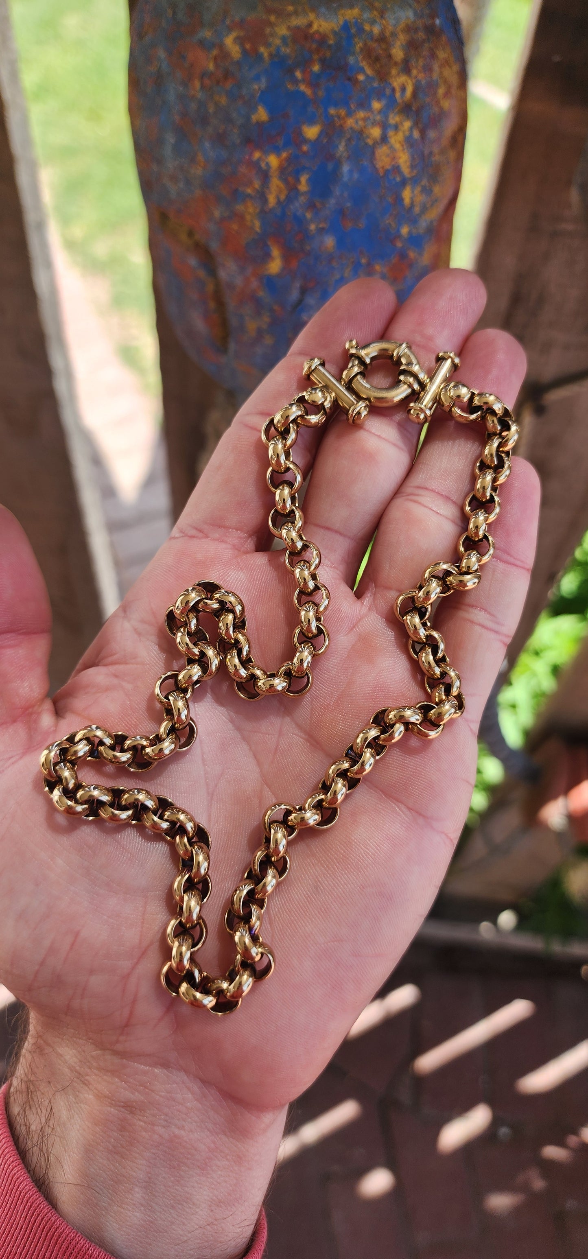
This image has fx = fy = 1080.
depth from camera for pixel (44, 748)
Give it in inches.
9.4
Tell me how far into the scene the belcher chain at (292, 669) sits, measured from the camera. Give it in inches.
9.9
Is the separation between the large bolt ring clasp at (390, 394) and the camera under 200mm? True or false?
False
